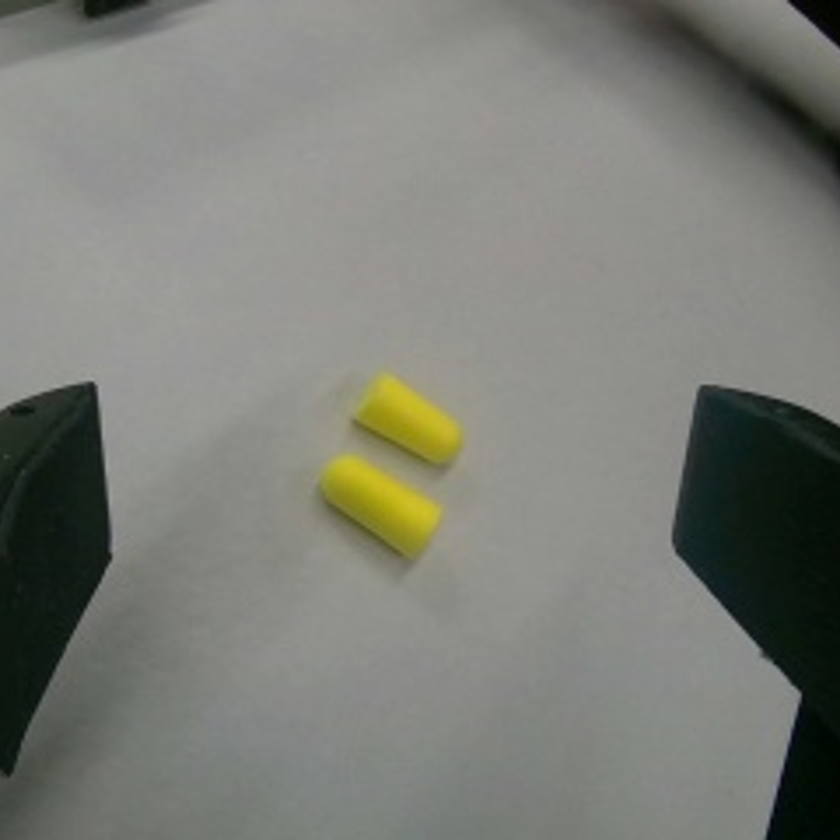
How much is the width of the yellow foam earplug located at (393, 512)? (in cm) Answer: It measures about 1.2 centimetres.
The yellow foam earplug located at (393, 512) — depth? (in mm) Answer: Somewhere near 153 millimetres.
